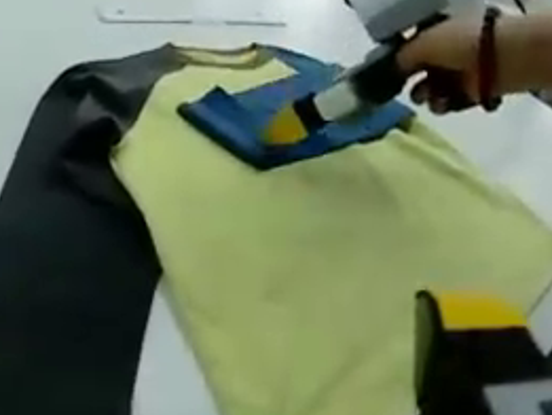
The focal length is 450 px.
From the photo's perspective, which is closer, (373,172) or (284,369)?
(284,369)

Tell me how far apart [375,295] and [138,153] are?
0.638 feet

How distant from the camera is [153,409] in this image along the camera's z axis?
18.6 centimetres

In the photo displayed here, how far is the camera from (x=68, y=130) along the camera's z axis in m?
0.295

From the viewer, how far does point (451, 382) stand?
0.085 metres

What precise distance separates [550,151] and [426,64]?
43.1 cm

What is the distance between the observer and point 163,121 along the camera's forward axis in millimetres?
351

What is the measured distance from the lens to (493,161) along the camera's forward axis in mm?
492

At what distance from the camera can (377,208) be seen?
0.357 meters

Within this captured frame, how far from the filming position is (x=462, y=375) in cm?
8.3

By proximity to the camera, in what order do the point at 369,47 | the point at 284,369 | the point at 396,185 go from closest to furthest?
the point at 284,369 < the point at 396,185 < the point at 369,47

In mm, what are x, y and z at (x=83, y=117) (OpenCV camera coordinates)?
(-141, -64, 302)

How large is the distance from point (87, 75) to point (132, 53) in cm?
10.7

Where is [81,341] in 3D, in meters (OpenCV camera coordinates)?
(-0.090, 0.070, 0.198)

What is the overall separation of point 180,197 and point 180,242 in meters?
0.042

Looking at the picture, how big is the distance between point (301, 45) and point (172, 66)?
24.5 centimetres

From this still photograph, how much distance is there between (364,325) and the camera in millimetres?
263

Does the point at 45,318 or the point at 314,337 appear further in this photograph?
the point at 314,337

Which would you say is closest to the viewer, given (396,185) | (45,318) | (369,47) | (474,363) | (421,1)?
(474,363)

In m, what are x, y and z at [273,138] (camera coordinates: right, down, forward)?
(-0.001, -0.054, 0.353)

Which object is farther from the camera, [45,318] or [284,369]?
[284,369]

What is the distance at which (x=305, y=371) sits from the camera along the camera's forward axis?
0.744 ft

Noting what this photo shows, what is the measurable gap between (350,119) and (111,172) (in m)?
0.177
